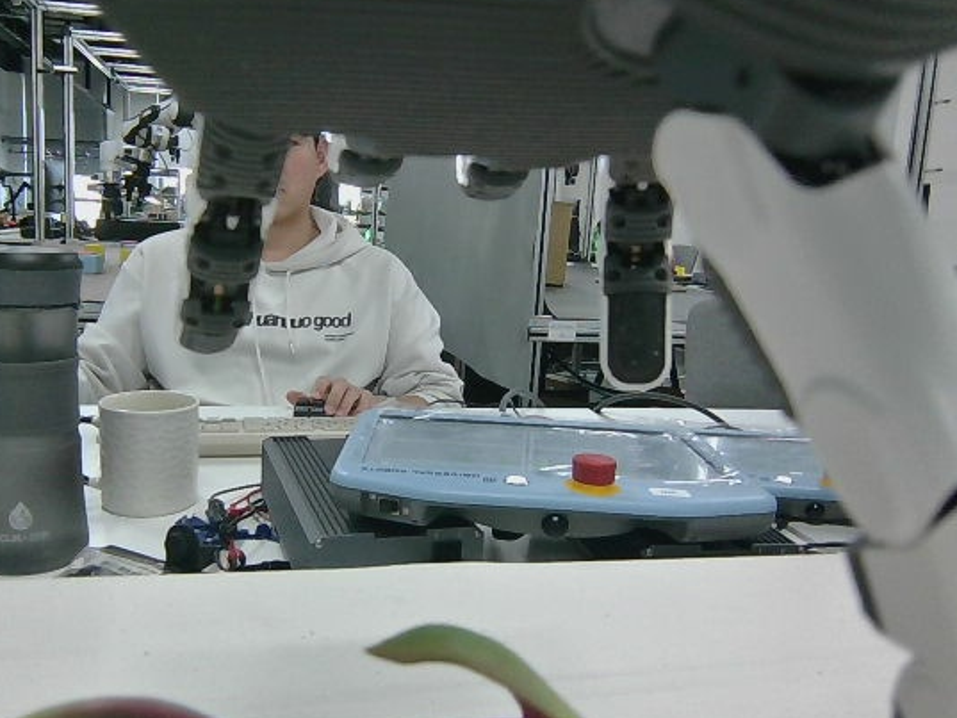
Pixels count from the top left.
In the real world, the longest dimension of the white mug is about 4.6in.
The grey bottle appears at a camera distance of 22.3in.
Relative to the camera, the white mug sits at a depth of 27.2in.
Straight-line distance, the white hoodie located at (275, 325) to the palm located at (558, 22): 50.1in.
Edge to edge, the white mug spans 3.2in.
